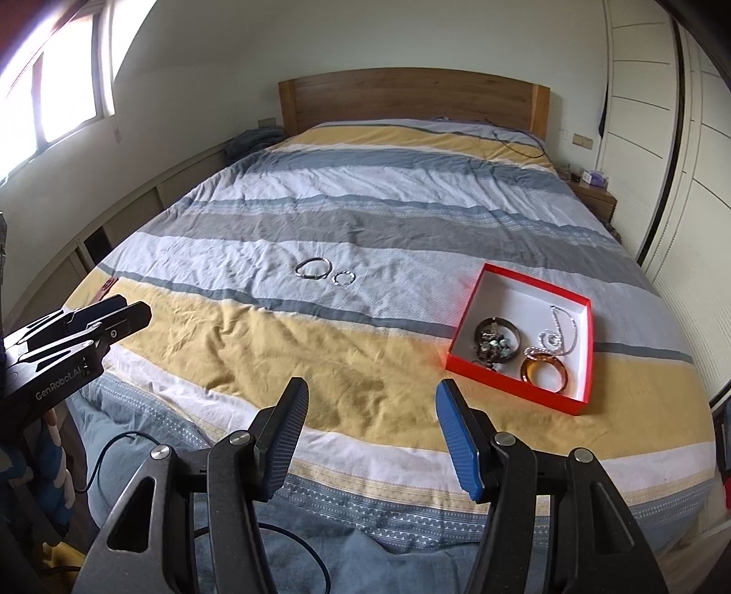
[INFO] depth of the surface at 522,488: 5.4 cm.
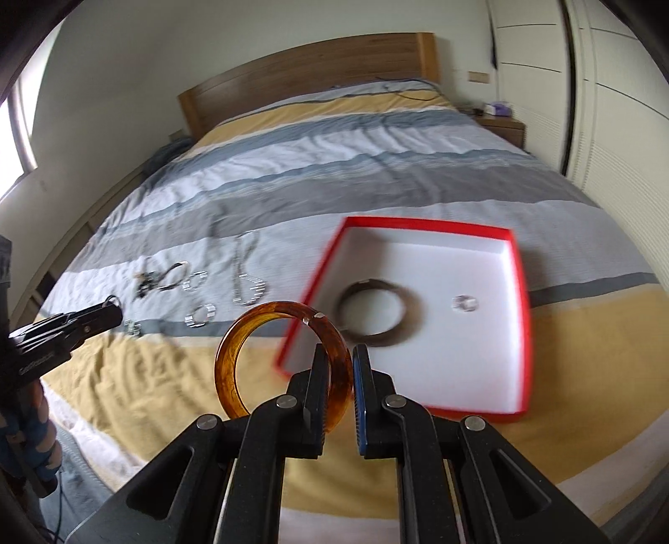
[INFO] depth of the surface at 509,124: 112.2 cm.
